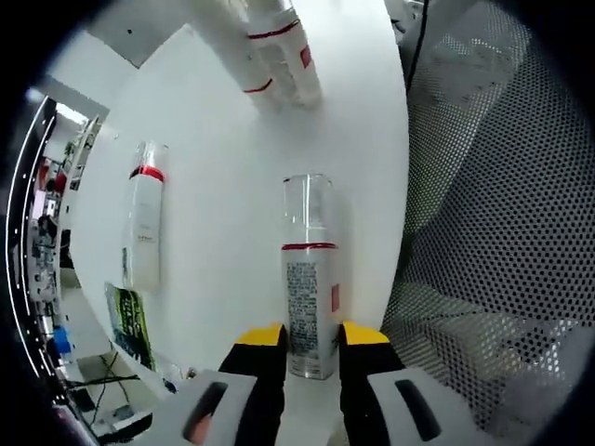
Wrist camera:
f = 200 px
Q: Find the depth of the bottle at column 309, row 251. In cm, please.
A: 9.9 cm
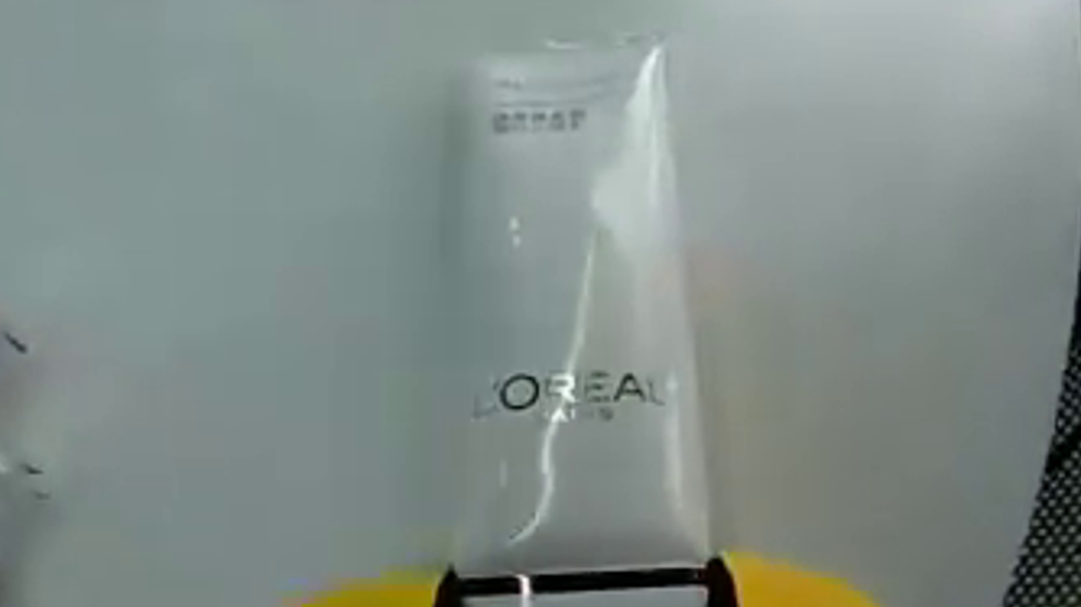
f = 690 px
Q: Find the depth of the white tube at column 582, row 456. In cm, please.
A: 11.6 cm
